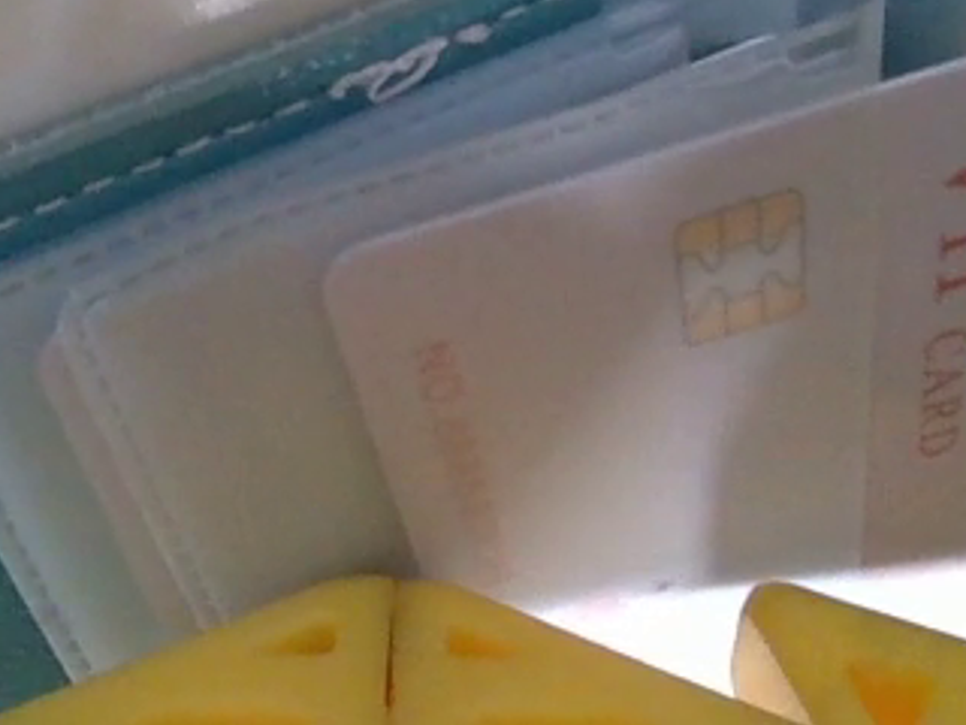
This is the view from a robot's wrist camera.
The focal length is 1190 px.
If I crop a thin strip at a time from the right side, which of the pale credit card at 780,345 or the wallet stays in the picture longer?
The wallet

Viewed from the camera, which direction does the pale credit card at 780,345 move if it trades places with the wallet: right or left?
Left

